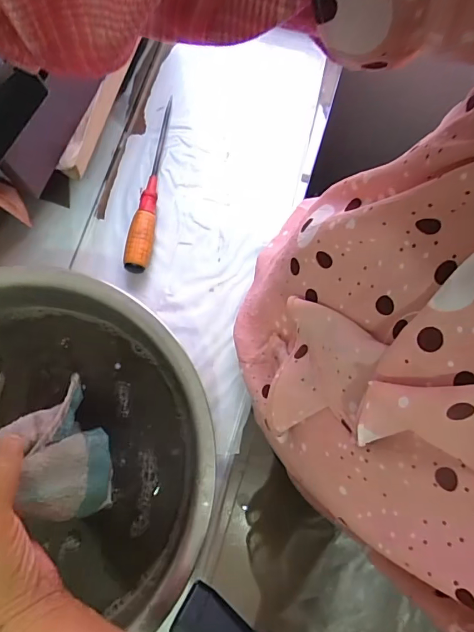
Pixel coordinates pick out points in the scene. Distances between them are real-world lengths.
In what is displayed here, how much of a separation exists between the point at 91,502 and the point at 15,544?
3.04 inches

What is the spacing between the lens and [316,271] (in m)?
0.29

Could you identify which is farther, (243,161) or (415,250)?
(243,161)

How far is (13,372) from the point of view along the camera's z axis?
426 mm

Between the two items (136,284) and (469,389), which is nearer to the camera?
(469,389)

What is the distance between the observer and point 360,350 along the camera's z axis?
0.843ft

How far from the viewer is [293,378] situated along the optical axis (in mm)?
317

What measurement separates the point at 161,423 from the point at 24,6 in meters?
0.34

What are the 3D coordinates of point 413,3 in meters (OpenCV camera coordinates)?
(0.062, -0.109, 0.153)

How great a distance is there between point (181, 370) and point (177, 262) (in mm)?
165

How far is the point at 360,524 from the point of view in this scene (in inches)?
10.43

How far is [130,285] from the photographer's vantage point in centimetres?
48.7

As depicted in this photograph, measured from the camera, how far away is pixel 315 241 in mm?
284

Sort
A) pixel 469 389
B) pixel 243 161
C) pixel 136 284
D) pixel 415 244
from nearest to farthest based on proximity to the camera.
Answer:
pixel 469 389 → pixel 415 244 → pixel 136 284 → pixel 243 161

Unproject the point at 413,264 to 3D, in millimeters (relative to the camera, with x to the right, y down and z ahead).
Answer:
(97, -28, 240)

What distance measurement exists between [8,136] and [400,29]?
0.586ft

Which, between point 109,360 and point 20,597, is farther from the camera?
point 109,360

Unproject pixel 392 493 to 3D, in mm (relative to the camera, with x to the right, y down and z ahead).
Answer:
(89, 102, 250)

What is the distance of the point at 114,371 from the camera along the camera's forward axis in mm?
430

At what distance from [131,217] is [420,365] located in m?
0.38

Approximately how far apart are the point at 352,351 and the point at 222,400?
0.744 ft

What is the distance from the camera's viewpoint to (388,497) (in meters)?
0.25

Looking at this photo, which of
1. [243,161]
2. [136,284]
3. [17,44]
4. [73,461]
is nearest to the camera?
[17,44]
